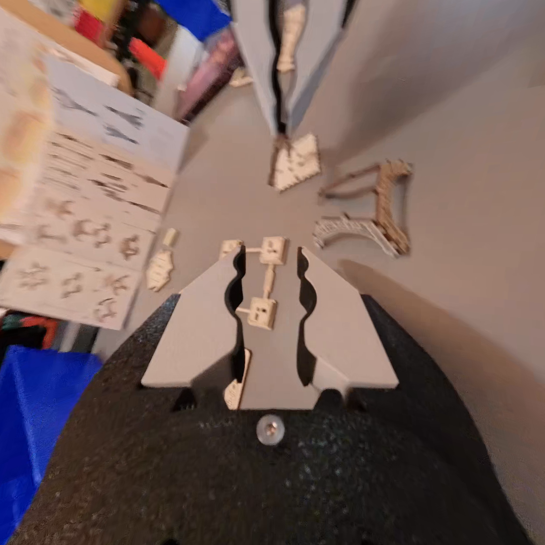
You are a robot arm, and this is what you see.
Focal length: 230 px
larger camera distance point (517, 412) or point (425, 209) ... point (425, 209)
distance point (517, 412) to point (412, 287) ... 7.2 cm
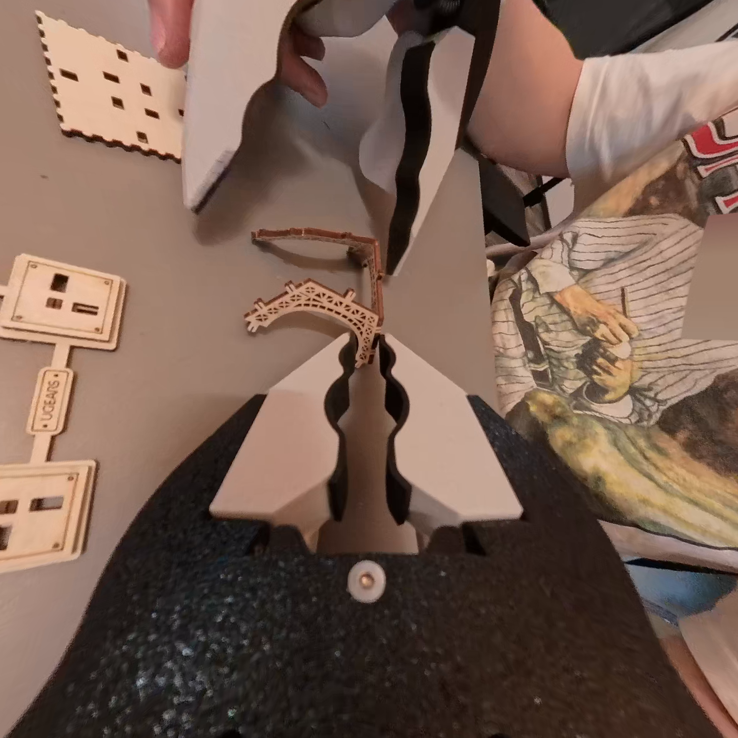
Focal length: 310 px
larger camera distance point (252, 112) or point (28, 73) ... point (252, 112)
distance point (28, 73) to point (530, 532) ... 20.2 cm
